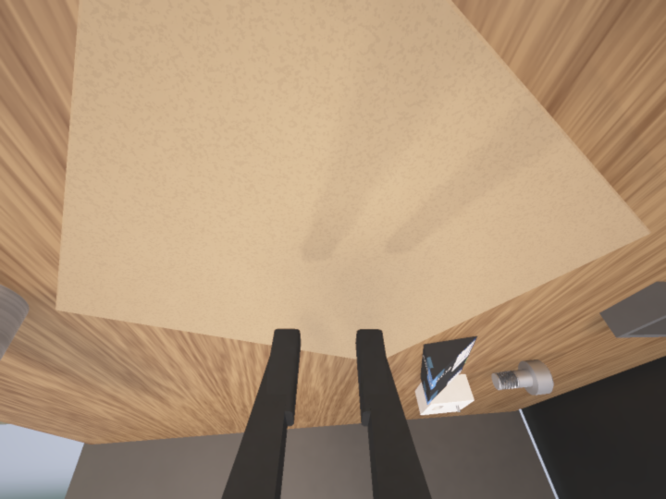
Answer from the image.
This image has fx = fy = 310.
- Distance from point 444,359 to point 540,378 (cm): 15.1
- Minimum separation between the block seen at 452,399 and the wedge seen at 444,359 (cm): 0.8
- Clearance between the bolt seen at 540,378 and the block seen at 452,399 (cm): 3.0
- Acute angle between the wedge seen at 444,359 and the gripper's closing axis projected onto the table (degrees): 78
